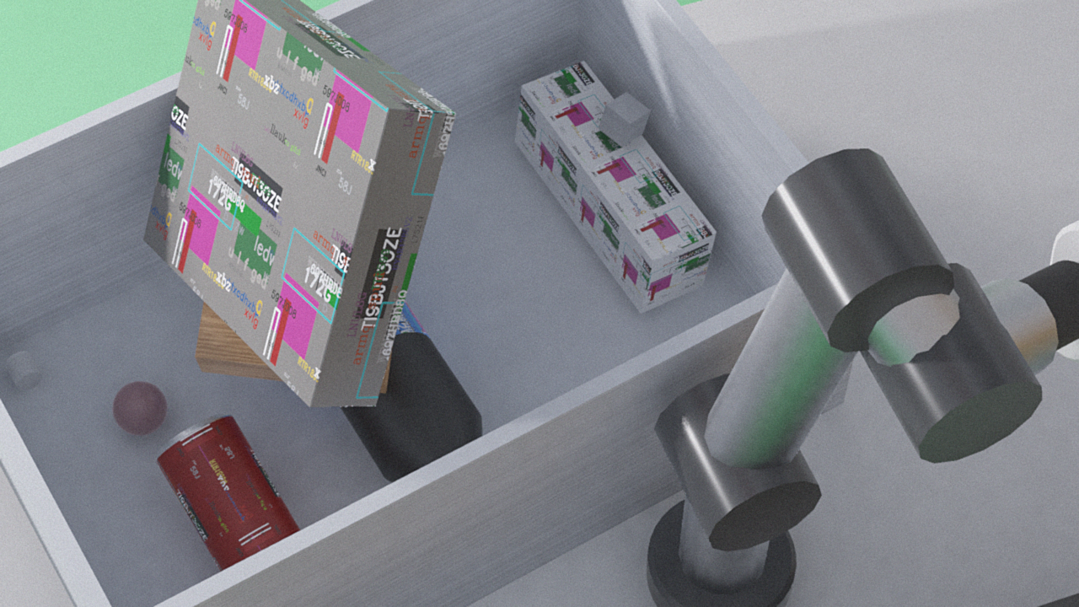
**Tell me the distance between the camera and the box at [614, 189].**
approx. 1.77 m

**I'm trying to tell which is farther from the camera, pixel [225, 231] or pixel [442, 249].**
pixel [442, 249]

**Tell me the distance between the camera and the can at [225, 490].**
approx. 1.62 m

